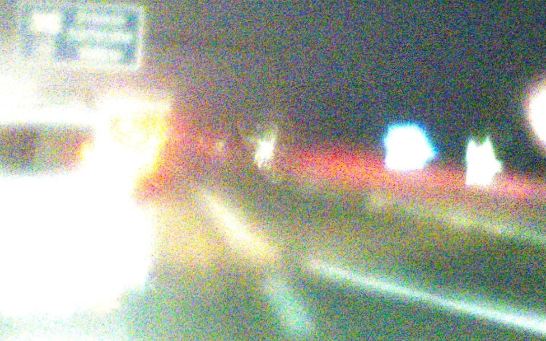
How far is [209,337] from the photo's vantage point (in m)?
14.7

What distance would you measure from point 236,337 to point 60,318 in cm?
189

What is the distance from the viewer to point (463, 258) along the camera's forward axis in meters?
31.2

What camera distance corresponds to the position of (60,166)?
13498mm

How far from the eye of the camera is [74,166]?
13519mm

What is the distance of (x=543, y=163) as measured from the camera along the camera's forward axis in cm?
3108

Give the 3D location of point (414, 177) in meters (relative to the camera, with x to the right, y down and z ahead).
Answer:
(3.41, 0.18, 46.36)

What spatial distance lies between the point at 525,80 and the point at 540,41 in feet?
2.19

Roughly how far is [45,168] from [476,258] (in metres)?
18.3

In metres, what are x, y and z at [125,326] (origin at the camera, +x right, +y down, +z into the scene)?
(-1.04, 1.09, 13.47)

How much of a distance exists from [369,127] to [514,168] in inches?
613

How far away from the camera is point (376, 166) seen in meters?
46.3

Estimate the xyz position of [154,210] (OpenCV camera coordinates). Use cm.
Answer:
(-85, 29, 1373)

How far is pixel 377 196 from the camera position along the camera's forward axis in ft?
152

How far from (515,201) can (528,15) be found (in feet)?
9.77

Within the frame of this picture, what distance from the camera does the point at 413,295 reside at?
20.1m

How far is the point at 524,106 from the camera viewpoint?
102 feet
